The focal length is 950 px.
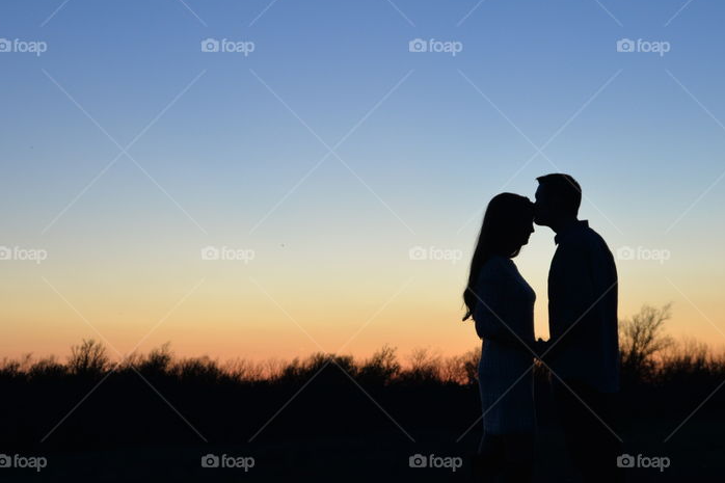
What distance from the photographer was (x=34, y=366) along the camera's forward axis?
32.0 meters

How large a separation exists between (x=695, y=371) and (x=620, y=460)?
139 feet

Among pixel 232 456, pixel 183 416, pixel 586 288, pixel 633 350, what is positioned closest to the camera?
pixel 586 288

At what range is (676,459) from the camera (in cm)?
1340

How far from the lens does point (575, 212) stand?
628 centimetres

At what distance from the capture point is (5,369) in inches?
1241

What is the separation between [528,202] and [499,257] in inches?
16.2

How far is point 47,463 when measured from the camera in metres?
19.8

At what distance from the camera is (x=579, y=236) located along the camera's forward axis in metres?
6.13

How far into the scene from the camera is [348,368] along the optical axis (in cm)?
3780

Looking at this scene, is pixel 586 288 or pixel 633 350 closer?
pixel 586 288

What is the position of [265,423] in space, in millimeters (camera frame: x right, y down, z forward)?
(-3299, 6189, 32249)

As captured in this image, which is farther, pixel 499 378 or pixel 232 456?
pixel 232 456

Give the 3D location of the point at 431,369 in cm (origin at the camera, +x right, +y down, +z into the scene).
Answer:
(289, 535, 3939)

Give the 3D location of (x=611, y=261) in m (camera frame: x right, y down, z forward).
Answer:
(1.65, 0.13, 6.18)

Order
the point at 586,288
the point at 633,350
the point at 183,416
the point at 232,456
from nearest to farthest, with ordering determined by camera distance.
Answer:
the point at 586,288, the point at 232,456, the point at 183,416, the point at 633,350

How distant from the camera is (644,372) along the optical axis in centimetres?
4366

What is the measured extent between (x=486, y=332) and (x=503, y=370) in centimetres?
27

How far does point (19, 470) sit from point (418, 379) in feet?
75.0

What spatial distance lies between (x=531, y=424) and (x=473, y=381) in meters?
32.2

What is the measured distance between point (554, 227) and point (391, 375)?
31770 millimetres

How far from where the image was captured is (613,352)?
6.19 metres
